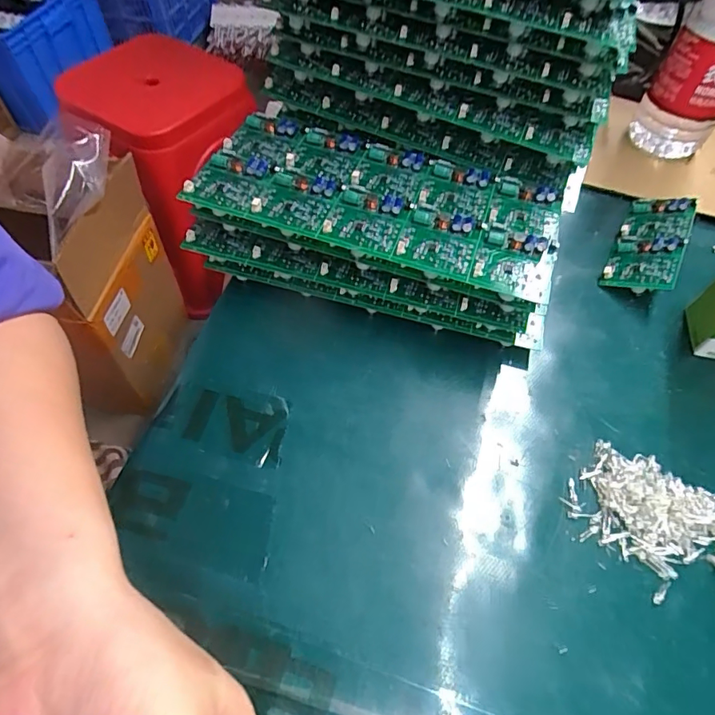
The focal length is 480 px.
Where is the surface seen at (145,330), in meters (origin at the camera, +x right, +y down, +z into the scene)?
(-0.430, -0.054, 0.964)

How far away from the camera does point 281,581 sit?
0.773 feet

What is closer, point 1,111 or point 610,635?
point 610,635

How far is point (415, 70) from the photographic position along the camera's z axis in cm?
31.5

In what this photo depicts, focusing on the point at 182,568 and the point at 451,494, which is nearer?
the point at 182,568

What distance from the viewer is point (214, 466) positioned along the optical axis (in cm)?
26.2

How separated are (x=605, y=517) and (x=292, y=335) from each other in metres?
0.214

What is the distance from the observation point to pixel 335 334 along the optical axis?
1.041 ft

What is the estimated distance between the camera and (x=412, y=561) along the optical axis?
24.4 cm

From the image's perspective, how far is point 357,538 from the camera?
24.9 cm

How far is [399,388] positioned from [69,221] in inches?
25.62

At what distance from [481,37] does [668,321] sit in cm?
22.6

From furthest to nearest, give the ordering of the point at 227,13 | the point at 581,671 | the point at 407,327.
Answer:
1. the point at 227,13
2. the point at 407,327
3. the point at 581,671

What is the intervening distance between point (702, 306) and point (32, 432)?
40.2cm

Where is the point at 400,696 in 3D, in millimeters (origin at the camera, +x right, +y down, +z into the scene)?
(19, 154, 214)

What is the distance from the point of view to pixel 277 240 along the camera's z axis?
302 mm

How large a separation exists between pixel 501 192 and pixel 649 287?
0.125 meters

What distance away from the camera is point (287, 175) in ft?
1.007

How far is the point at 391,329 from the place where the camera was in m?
0.317

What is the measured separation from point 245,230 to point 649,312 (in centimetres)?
28.6

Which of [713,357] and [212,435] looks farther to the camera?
[713,357]

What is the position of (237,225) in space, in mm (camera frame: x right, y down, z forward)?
(-75, -83, 301)

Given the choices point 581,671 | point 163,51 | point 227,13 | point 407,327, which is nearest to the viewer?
point 581,671
